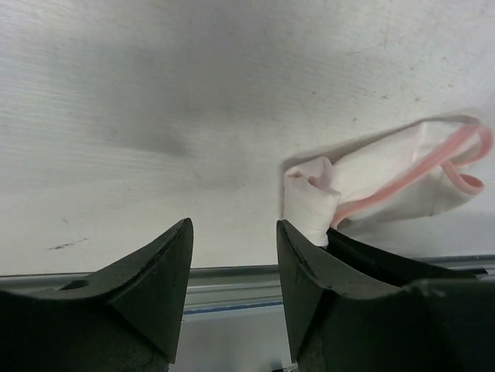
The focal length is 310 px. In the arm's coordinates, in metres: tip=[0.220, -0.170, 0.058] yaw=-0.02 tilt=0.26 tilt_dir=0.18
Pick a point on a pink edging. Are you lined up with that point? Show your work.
Pink edging: pixel (469, 185)
Spot straight below the gripper: (218, 160)
Gap right in the image ≈ 0.196 m
Gap up in the image ≈ -0.053 m
Image right, in the arm's axes = (cos(yaw), sin(yaw)) = (cos(-0.02), sin(-0.02)) = (1.000, -0.020)
Image up, in the arm's axes = (-sin(yaw), cos(yaw)) = (0.020, 1.000)
Move = gap right × image right + gap up × image up = 0.196 × (1.000, -0.020) + (-0.053) × (0.020, 1.000) = (0.195, -0.057) m
Goal = tip + move = (0.220, -0.170) + (0.195, -0.057) = (0.415, -0.227) m
Length of the move = √(0.195² + (-0.057)²) = 0.203 m
Lined up (within 0.02 m)? 0.203 ≥ 0.02, so no
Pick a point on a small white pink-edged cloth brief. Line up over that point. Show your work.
Small white pink-edged cloth brief: pixel (404, 176)
Spot straight below the gripper: (218, 160)
Gap right in the image ≈ 0.142 m
Gap up in the image ≈ -0.043 m
Image right, in the arm's axes = (cos(yaw), sin(yaw)) = (cos(-0.02), sin(-0.02)) = (1.000, -0.020)
Image up, in the arm's axes = (-sin(yaw), cos(yaw)) = (0.020, 1.000)
Move = gap right × image right + gap up × image up = 0.142 × (1.000, -0.020) + (-0.043) × (0.020, 1.000) = (0.141, -0.046) m
Goal = tip + move = (0.220, -0.170) + (0.141, -0.046) = (0.361, -0.216) m
Length of the move = √(0.141² + (-0.046)²) = 0.148 m
Lined up to begin with (within 0.02 m)? 0.148 ≥ 0.02, so no
